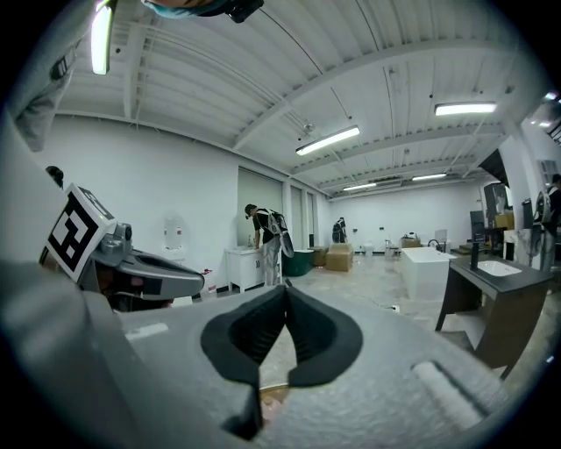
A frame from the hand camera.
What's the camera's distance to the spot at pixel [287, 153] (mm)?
About 3053 mm

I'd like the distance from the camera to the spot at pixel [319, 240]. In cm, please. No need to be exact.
About 521 cm

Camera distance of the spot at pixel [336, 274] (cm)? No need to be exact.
About 314 cm

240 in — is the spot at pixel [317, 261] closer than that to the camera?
Yes

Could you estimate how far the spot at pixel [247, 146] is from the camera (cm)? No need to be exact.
About 264 cm

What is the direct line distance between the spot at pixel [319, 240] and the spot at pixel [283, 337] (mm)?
About 4341 mm

